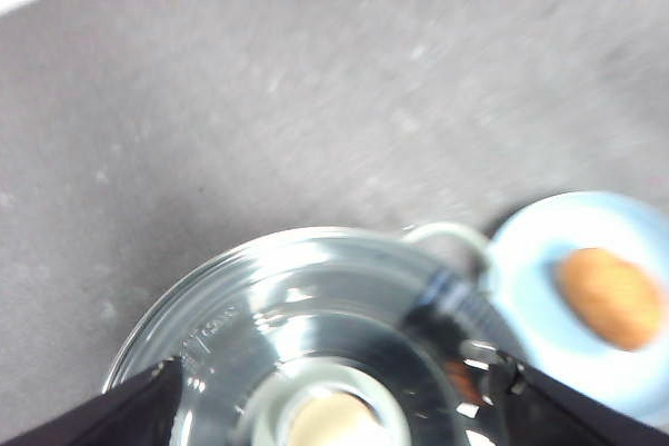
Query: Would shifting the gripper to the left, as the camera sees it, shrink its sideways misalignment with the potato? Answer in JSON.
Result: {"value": "no"}
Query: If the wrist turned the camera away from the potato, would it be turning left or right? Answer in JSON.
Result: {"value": "left"}
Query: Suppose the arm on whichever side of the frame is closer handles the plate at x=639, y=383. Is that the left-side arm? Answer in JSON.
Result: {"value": "no"}
